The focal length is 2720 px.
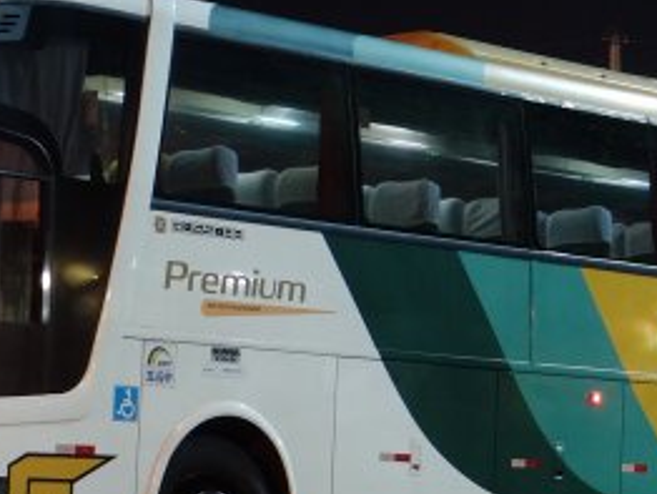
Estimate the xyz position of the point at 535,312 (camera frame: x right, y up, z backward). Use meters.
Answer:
(1.34, -0.42, -17.62)

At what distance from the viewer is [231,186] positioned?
50.9 feet

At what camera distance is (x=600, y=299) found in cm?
1815

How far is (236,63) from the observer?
15.7 meters

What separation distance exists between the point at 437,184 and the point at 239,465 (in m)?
2.42

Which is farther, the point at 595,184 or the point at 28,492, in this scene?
the point at 595,184

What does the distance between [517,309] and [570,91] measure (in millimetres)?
1717

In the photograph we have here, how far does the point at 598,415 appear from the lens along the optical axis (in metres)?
18.2

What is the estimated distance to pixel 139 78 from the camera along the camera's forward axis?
48.9 feet

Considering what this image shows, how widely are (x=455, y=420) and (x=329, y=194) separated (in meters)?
1.86

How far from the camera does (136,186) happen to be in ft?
48.8

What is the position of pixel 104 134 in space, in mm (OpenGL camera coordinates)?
(-1219, 613, -14743)

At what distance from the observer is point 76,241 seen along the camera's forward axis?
47.8 ft

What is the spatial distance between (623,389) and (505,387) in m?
1.27

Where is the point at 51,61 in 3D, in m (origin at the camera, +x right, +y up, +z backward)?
(-1.49, 1.00, -14.59)

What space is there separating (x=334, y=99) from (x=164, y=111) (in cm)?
154

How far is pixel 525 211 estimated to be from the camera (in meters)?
17.6

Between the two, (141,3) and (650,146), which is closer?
(141,3)

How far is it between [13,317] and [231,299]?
1600 millimetres

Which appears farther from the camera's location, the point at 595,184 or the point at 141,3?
the point at 595,184

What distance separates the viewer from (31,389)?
14413mm
